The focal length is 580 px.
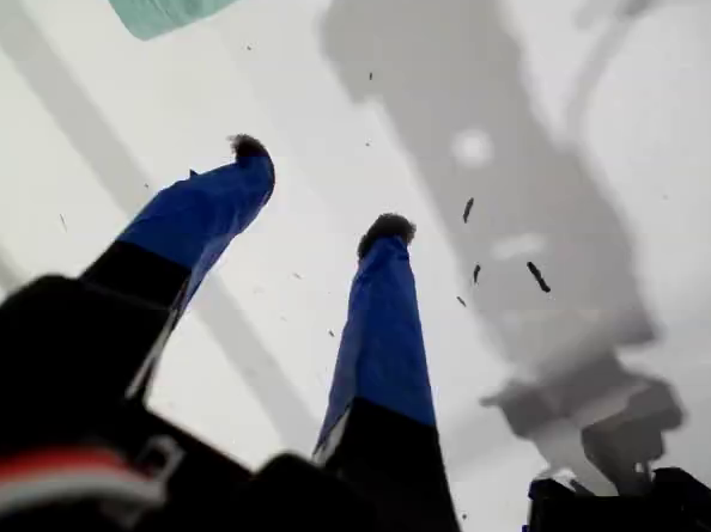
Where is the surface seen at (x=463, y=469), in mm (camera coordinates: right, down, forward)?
(59, 112, 322)

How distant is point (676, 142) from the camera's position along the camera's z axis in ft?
0.648

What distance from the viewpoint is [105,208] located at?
31.9cm

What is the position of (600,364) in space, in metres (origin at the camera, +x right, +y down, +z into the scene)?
(0.106, 0.043, 0.254)

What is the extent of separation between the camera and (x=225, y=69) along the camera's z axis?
0.812ft

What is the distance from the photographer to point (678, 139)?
19.7 centimetres

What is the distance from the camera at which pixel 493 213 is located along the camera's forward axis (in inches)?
9.29

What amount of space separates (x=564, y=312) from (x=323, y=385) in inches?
5.62

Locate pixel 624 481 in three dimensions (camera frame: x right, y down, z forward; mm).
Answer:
(129, 103, 282)

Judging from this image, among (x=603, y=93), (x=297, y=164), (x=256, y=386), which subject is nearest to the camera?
(x=603, y=93)

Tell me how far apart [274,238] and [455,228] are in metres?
0.091

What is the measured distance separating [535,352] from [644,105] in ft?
0.377

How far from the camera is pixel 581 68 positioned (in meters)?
0.196

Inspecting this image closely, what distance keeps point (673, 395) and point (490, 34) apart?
0.167 metres

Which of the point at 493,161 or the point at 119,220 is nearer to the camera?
the point at 493,161

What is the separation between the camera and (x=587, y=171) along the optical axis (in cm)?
21.3

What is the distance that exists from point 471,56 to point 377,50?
0.035 m

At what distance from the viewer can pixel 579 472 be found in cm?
29.0

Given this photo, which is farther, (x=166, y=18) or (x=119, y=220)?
(x=119, y=220)

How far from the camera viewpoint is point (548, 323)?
25.3 cm

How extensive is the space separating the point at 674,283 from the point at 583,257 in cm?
3.4

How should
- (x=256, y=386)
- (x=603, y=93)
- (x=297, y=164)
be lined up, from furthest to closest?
(x=256, y=386) > (x=297, y=164) > (x=603, y=93)
